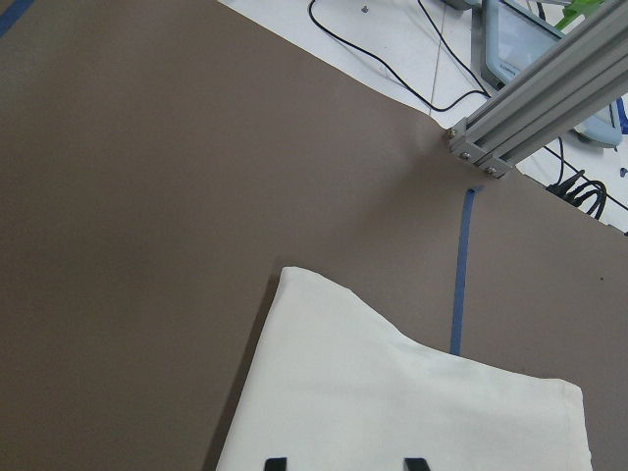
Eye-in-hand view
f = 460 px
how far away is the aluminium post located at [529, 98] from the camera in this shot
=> 38 cm from the camera.
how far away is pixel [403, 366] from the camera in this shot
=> 34 cm from the camera.
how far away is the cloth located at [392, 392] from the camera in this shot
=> 33 cm from the camera.
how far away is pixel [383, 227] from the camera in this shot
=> 39 cm from the camera.
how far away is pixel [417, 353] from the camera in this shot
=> 35 cm from the camera.
